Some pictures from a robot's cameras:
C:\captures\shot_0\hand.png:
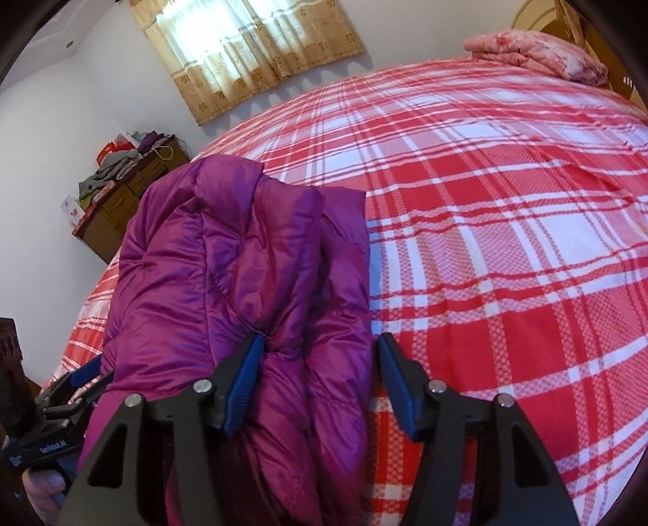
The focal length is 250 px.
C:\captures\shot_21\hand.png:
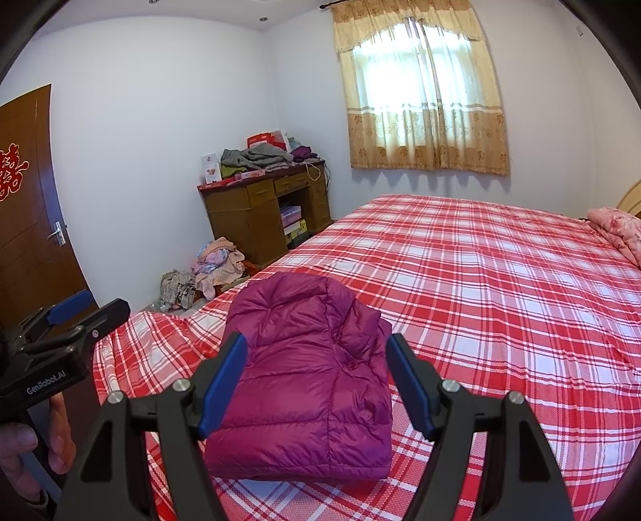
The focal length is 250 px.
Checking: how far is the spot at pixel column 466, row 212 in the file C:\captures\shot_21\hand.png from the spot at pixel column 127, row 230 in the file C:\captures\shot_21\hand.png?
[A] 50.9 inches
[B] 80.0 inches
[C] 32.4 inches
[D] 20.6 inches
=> [B]
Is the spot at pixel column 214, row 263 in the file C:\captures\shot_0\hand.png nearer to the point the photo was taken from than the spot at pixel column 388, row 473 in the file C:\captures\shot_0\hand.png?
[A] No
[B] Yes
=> [A]
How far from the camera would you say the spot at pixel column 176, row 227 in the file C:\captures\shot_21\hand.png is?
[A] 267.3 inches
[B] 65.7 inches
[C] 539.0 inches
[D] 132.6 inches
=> [B]
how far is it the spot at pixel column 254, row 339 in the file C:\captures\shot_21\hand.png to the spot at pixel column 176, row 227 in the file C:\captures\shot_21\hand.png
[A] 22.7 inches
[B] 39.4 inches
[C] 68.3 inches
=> [C]
